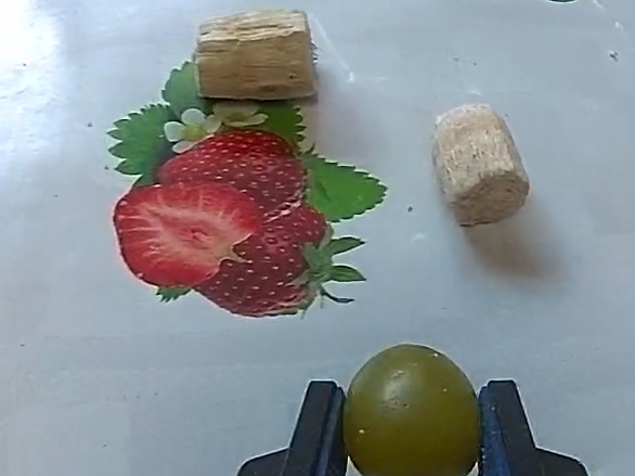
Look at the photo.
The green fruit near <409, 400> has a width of one inch.
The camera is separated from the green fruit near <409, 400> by four inches.
